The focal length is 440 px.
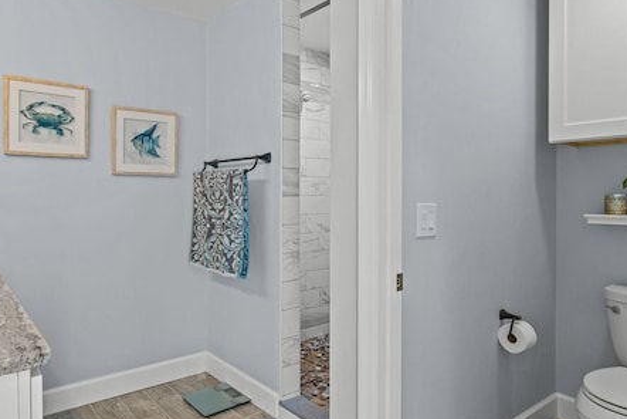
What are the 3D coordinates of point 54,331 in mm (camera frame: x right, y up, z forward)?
(-1457, -686, 2348)

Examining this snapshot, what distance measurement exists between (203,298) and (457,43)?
7.20 feet

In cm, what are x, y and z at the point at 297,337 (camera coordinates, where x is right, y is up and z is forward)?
(-10, -72, 251)

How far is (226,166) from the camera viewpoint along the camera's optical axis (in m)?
2.81

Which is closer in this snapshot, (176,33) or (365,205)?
(365,205)

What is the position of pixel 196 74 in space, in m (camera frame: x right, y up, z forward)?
(-0.80, 0.92, 2.92)

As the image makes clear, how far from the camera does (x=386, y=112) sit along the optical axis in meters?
1.42

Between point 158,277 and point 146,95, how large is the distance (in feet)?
3.82

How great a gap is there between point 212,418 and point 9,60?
7.25ft

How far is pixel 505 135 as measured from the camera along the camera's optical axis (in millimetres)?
2151

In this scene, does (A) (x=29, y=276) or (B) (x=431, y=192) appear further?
(A) (x=29, y=276)

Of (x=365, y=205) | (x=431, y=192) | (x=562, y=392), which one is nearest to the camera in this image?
(x=365, y=205)

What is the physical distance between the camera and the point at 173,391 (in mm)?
2668

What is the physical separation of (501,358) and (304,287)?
1.78 m

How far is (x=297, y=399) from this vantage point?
8.07ft

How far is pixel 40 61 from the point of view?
7.47 ft

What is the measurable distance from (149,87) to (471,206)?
2016mm

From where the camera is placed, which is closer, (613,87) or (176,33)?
(613,87)

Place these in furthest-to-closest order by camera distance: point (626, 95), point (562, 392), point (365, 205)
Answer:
point (562, 392) → point (626, 95) → point (365, 205)

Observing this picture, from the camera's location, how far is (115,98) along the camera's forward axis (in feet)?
8.40

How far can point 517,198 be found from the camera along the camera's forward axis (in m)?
2.24

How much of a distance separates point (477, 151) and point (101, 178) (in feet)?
6.71

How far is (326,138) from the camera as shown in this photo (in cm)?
376
